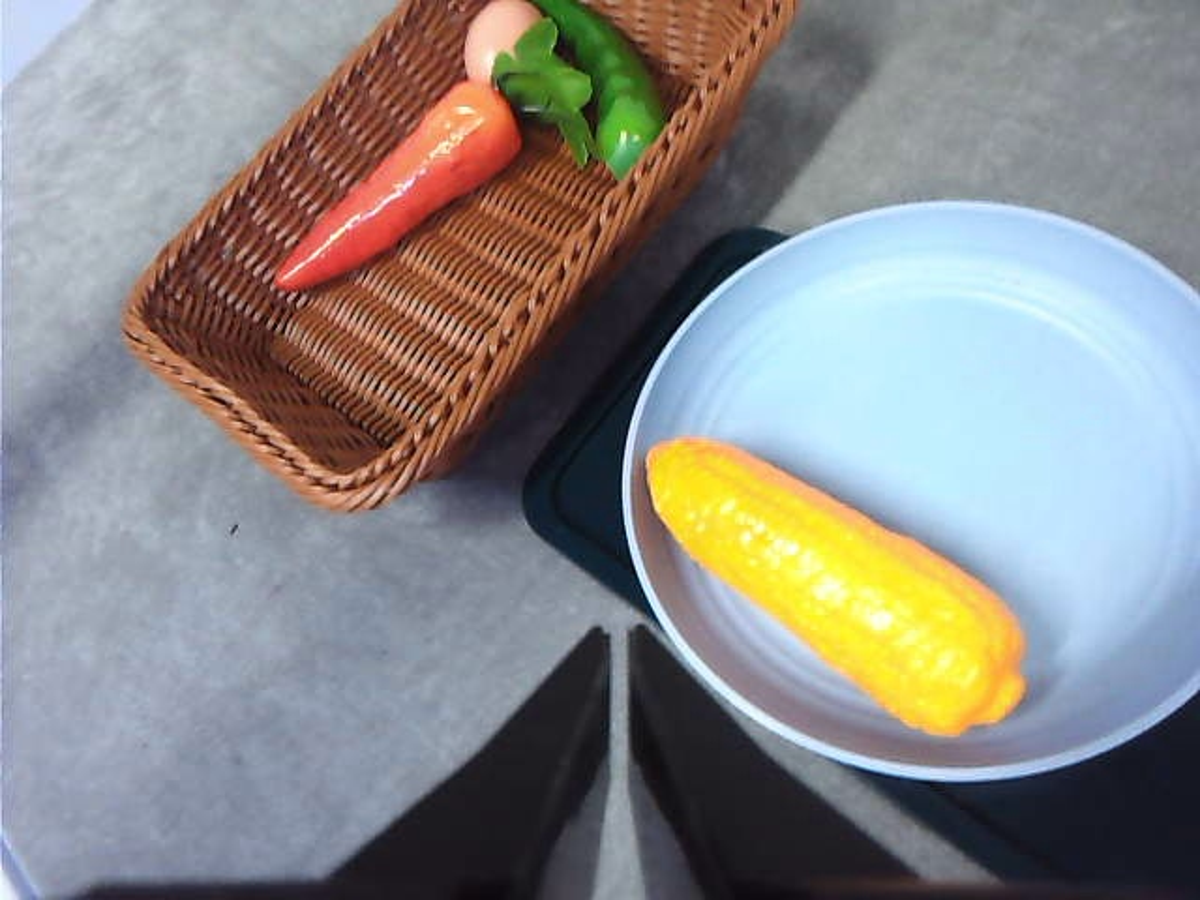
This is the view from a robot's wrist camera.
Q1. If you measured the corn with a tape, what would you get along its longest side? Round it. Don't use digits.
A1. thirteen centimetres

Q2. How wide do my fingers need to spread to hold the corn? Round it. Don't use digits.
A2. four centimetres

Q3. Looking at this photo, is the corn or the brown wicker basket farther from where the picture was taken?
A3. the brown wicker basket

